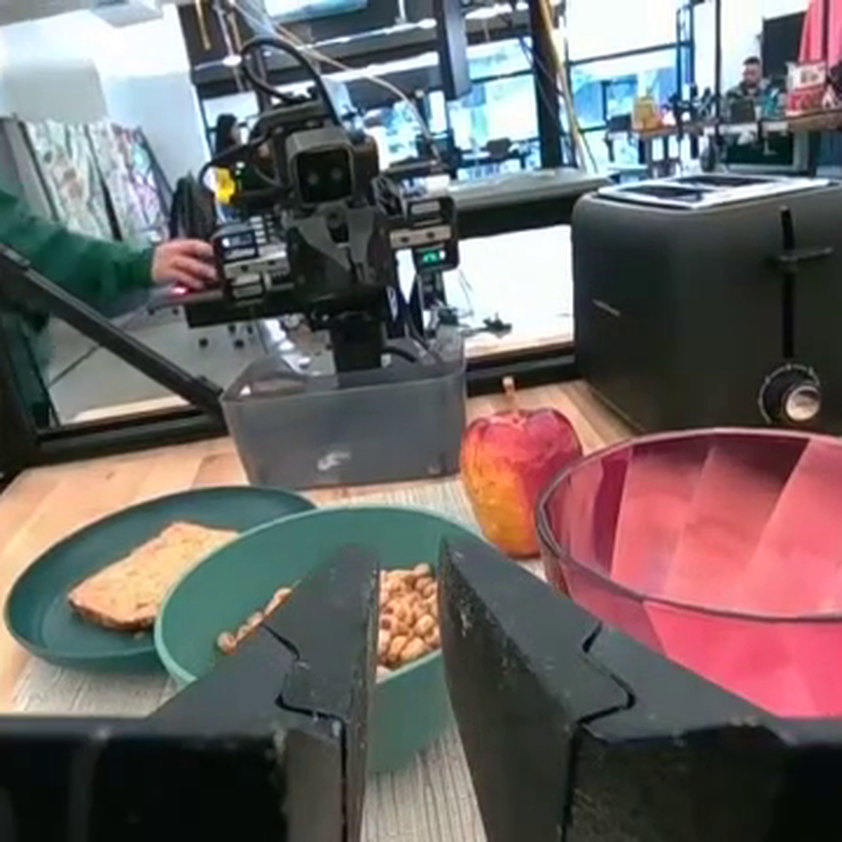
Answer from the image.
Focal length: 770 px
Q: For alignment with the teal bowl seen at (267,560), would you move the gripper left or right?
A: Left
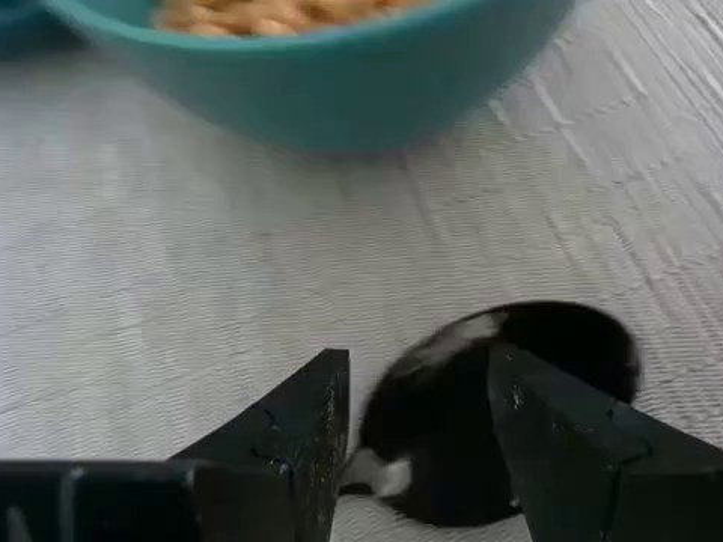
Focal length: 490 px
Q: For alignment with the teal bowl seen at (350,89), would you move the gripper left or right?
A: Left
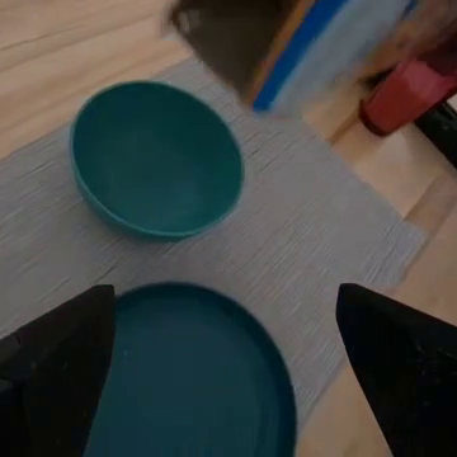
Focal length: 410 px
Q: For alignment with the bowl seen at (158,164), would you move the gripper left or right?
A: Left
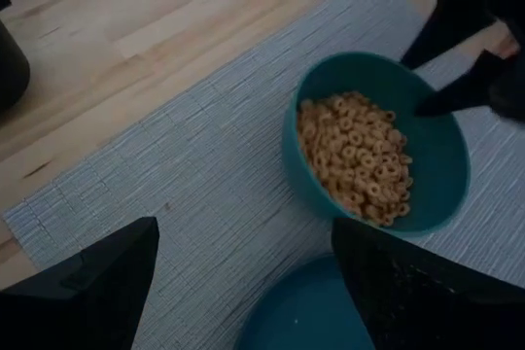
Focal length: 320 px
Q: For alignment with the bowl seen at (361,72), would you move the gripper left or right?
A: Right
